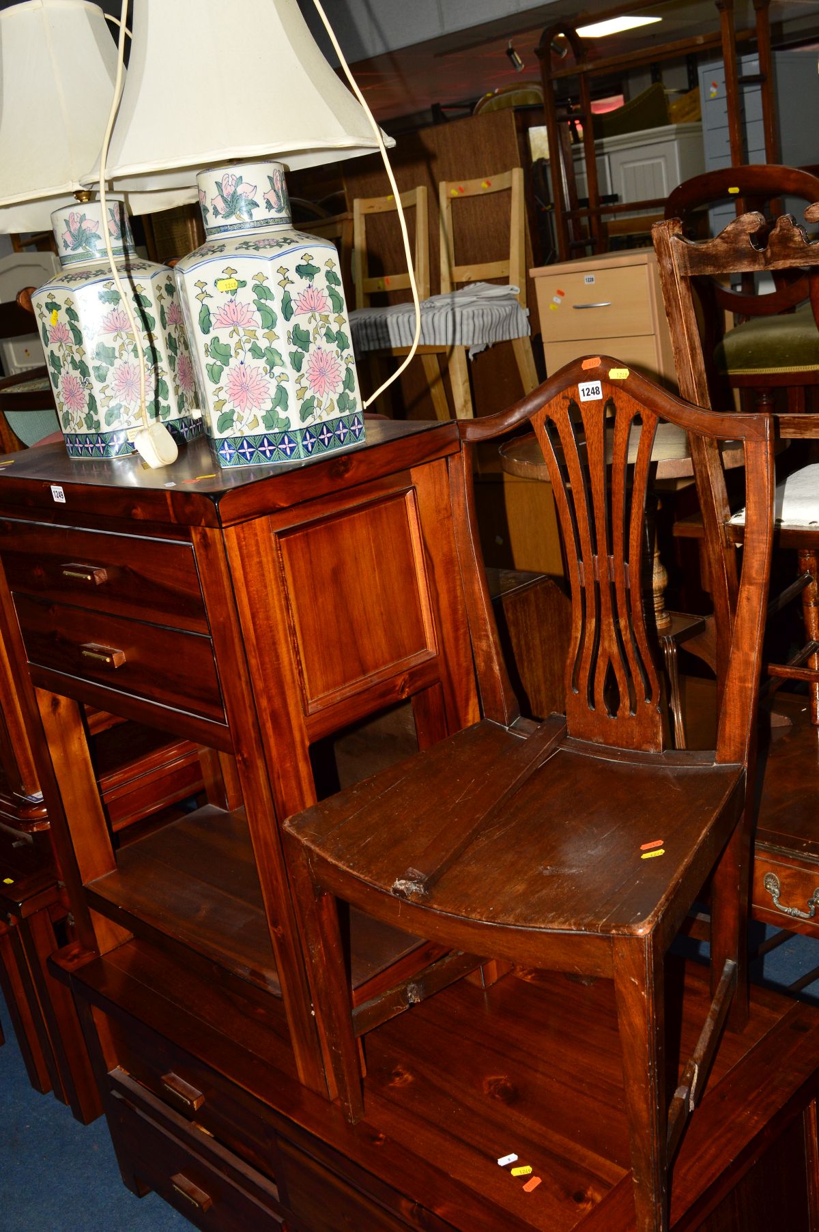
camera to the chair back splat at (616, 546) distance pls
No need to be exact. 2.0m
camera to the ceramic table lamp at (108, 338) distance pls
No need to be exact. 2.0m
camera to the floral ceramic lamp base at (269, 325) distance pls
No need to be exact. 1.8m
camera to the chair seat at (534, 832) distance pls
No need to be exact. 1.8m
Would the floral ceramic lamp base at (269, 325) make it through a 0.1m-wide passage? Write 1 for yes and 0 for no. 0
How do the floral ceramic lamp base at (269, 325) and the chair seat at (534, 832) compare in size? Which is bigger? The chair seat
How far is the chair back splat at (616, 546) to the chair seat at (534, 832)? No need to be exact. 0.4m
